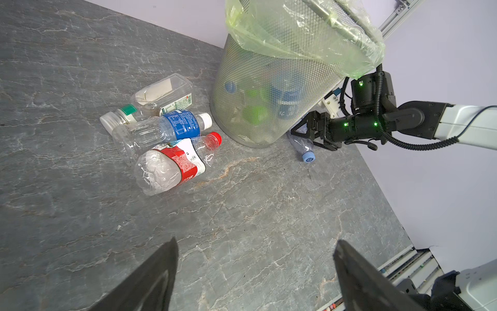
Is the green label at (128, 109) to the left or right of the gripper in the image?
Left.
Is the gripper positioned left of the red label at (173, 152)? (Y/N)
N.
Should the gripper move up or down in the image if it needs to get closer to the green label at (128, 109)?
Up.
